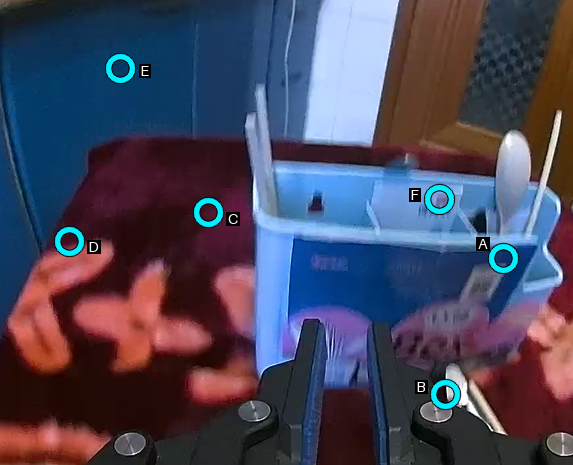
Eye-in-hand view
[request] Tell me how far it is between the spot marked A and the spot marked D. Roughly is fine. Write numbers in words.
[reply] three hundred thirty-one millimetres
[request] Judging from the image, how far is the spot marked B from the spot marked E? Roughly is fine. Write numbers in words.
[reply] six hundred ninety-six millimetres
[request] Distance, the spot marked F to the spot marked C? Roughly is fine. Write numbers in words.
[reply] two hundred fourteen millimetres
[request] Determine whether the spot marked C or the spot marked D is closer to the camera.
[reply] the spot marked D
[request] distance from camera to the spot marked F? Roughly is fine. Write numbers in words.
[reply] two hundred thirty-eight millimetres
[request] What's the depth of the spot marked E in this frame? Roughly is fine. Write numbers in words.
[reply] six hundred forty-three millimetres
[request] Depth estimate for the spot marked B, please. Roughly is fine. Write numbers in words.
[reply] two hundred twenty-six millimetres
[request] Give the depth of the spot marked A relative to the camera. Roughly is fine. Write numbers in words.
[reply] one hundred seventy-seven millimetres
